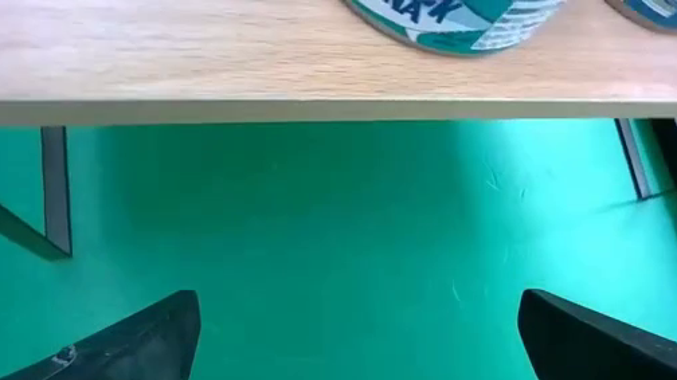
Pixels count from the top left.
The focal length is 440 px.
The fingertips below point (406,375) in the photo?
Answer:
No.
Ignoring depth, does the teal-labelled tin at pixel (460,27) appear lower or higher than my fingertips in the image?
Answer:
The teal-labelled tin at pixel (460,27) is higher in the image.
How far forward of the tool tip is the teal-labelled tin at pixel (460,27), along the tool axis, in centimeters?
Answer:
2.3 centimeters from the fingertips.
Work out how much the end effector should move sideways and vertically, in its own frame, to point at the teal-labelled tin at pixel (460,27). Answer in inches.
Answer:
It's 0.8 inches right and 2.7 inches up in the gripper's frame.
